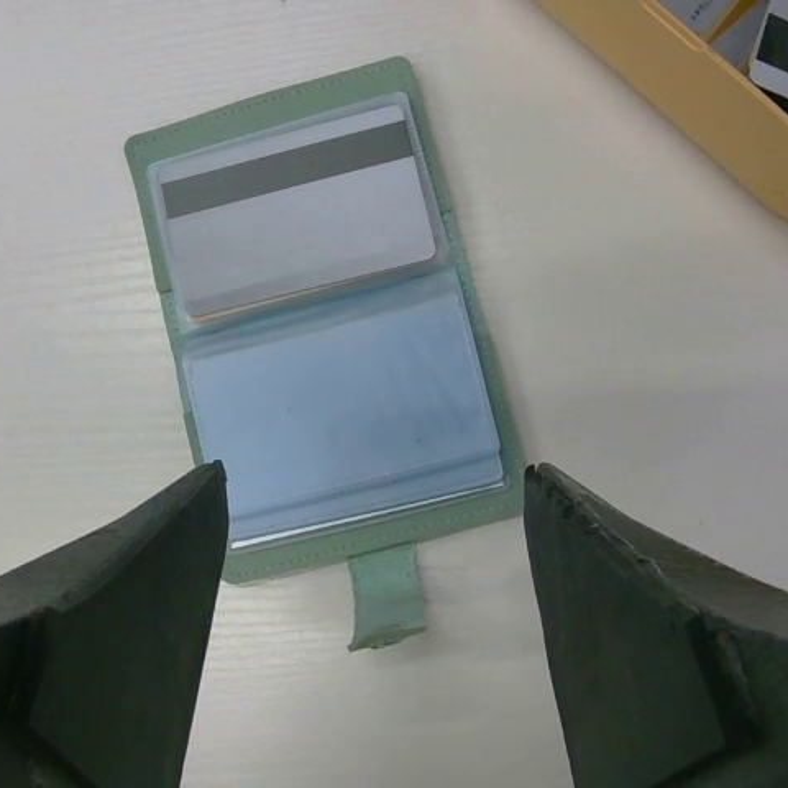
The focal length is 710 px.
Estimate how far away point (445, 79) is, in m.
0.248
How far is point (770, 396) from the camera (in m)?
0.228
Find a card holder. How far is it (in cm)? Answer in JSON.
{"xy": [339, 370], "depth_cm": 23.0}
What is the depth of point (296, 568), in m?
0.229
